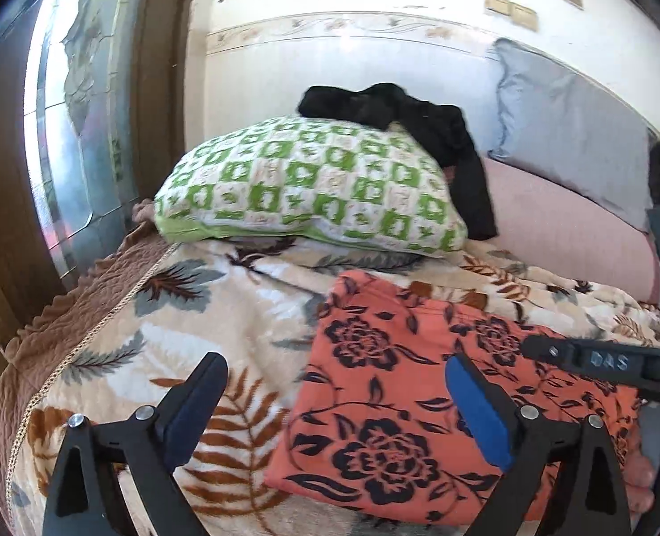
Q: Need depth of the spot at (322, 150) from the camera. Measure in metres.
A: ~0.370 m.
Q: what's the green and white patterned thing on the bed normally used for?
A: It's a pillow, used for resting your head on.
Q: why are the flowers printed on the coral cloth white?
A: They aren't white, the flowers on the coral cloth are black.
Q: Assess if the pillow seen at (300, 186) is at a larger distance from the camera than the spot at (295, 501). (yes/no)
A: Yes.
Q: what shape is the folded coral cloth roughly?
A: roughly a four-sided rectangle
